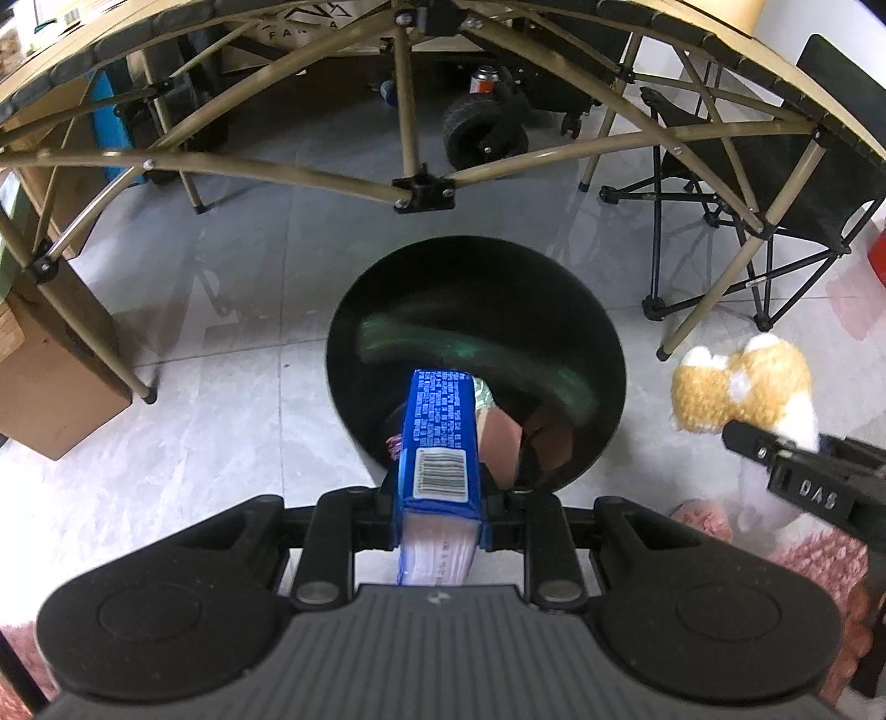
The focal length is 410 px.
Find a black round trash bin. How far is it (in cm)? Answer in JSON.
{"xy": [487, 308], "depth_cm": 40.7}
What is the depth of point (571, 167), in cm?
86.7
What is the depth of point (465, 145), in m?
0.74
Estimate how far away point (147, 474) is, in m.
0.48
